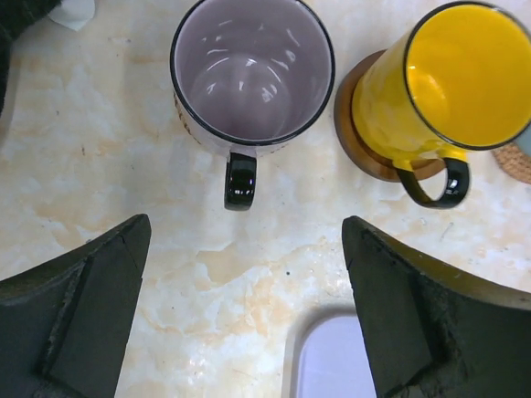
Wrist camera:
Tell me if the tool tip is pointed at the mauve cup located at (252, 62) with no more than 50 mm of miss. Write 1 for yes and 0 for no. 1
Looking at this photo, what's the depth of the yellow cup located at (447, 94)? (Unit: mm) 276 mm
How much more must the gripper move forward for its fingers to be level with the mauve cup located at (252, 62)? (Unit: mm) 161 mm
